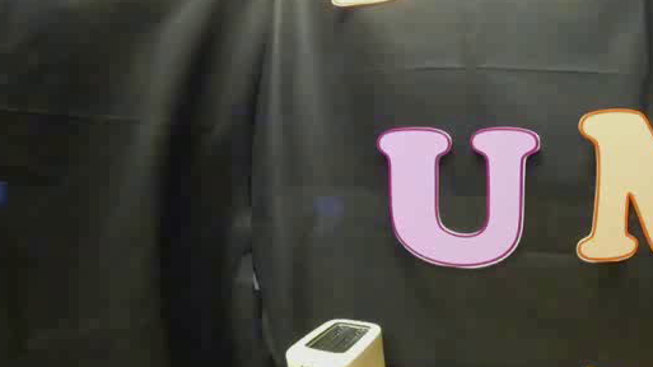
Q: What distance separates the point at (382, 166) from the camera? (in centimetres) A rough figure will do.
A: about 80 cm
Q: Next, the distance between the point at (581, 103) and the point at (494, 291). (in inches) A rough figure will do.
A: about 17 in
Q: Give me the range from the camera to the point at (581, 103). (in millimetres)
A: about 593 mm
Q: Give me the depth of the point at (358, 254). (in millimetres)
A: about 822 mm
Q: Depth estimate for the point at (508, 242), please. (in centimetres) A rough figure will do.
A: about 67 cm
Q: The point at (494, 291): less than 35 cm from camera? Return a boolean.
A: false
